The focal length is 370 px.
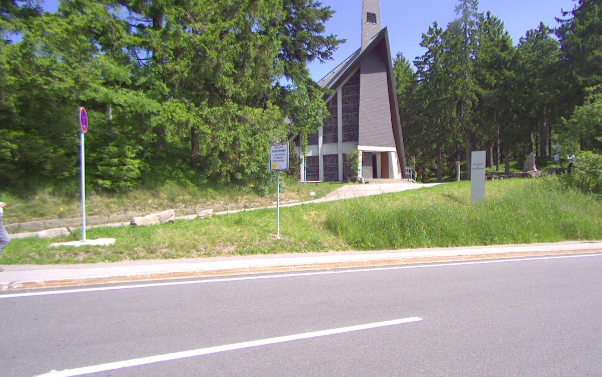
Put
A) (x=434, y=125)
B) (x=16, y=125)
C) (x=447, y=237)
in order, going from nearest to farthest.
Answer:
(x=447, y=237), (x=16, y=125), (x=434, y=125)

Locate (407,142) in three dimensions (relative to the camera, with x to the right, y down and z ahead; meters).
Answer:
(15.48, -6.34, 52.73)

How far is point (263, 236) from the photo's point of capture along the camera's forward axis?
10654mm

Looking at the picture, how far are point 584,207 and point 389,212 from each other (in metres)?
12.5

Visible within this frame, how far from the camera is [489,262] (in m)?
9.04

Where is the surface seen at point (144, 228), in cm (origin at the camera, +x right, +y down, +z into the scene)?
(-426, 107, 1018)

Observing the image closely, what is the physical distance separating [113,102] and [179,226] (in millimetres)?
6655

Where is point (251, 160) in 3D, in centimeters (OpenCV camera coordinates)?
(-241, -131, 1794)

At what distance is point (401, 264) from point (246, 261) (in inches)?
147

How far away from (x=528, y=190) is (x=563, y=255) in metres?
9.95

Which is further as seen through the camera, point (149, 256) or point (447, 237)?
point (447, 237)

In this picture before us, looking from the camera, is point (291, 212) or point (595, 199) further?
point (595, 199)

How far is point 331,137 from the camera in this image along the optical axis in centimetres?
3539

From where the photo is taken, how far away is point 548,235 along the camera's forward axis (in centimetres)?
1536

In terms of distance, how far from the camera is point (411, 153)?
54925 millimetres

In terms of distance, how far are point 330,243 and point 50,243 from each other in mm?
7149

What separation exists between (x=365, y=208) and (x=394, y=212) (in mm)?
1161

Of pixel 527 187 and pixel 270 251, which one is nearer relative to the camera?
pixel 270 251

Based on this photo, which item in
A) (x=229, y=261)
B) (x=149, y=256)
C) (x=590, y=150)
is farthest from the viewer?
(x=590, y=150)

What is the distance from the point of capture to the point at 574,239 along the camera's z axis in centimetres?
1482

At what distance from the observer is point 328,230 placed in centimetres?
1188

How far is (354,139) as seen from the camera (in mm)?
34266

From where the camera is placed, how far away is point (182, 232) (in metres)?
10.2
